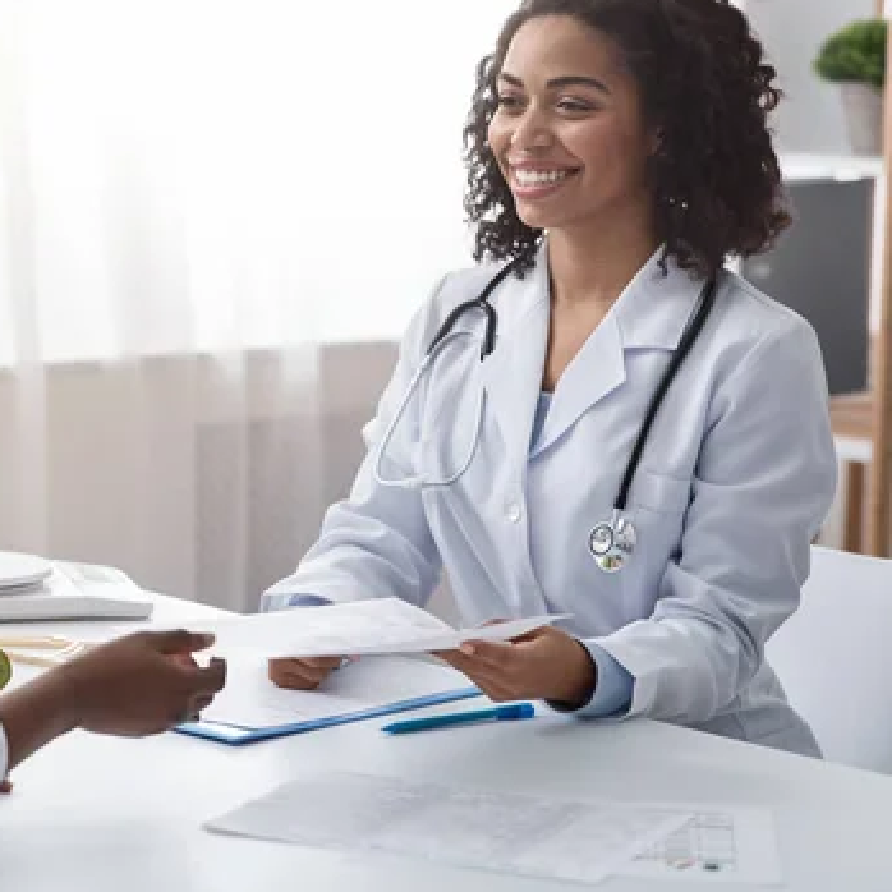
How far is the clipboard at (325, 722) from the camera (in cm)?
283.7
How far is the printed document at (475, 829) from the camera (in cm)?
260.4
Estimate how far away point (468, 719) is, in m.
2.869
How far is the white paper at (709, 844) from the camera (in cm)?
255.0
